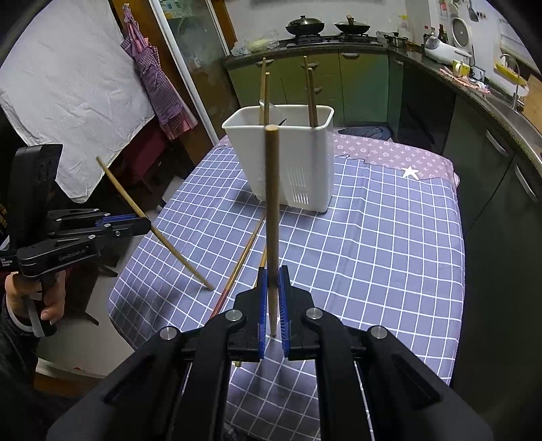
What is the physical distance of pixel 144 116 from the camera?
100.1 cm

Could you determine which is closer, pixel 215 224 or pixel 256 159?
pixel 256 159

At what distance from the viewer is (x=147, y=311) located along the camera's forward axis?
0.974ft

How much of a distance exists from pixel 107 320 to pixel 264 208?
1.62 m

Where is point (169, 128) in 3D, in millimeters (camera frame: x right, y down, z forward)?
(-673, -643, 1185)

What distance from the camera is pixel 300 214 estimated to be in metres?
0.34

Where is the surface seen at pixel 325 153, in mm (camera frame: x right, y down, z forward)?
(68, -85, 237)

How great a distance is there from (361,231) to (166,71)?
4.333ft

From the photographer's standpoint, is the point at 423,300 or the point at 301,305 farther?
the point at 423,300

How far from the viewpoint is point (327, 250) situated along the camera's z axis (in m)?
0.29

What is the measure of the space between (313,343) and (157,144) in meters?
1.59

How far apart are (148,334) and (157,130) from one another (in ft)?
4.75

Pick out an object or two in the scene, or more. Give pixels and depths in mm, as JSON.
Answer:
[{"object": "cloth", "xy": [226, 249], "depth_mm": 337}, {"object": "apron", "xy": [155, 81], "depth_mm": 857}]

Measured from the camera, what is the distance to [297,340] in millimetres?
70

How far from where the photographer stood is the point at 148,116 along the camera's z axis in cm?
103.1

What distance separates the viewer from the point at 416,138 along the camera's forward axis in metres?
1.01

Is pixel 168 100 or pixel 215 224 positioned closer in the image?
pixel 215 224

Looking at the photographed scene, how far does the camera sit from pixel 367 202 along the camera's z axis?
0.32 metres
